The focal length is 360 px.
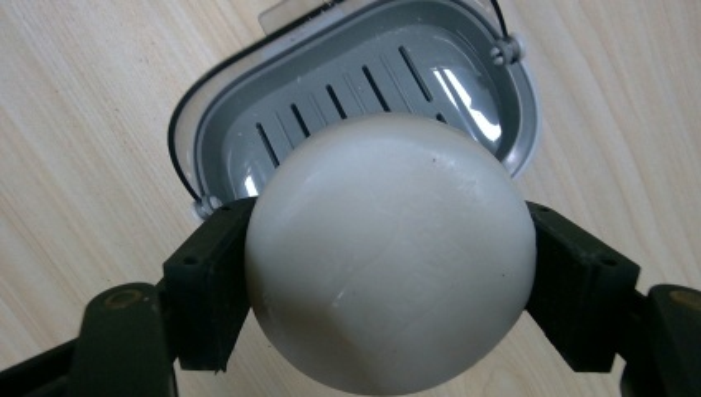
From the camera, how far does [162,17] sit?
16.2 cm

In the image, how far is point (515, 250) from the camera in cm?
7.5

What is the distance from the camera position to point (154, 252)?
0.18 metres

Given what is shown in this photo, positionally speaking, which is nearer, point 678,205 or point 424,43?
point 424,43

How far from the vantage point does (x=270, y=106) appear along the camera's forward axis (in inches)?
6.57

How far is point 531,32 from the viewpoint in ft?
0.55

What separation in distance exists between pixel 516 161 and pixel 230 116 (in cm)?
14.0

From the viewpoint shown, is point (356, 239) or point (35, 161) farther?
point (35, 161)

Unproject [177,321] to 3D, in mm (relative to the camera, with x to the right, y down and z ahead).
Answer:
(-33, 24, 69)

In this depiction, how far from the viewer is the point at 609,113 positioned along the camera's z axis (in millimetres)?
175

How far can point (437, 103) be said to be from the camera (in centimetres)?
16.7

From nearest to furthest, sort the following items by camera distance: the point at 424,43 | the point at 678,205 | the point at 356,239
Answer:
1. the point at 356,239
2. the point at 424,43
3. the point at 678,205

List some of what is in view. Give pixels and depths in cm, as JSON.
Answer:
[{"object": "slotted dish", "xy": [364, 91], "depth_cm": 16.6}, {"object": "round white soap bar", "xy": [389, 255], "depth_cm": 7.3}]

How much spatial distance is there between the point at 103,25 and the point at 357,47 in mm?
117

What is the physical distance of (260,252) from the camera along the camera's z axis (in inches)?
3.01

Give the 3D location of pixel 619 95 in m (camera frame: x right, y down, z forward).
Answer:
(0.131, -0.051, 0.173)

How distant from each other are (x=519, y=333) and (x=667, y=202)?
0.333 feet

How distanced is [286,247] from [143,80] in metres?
0.14
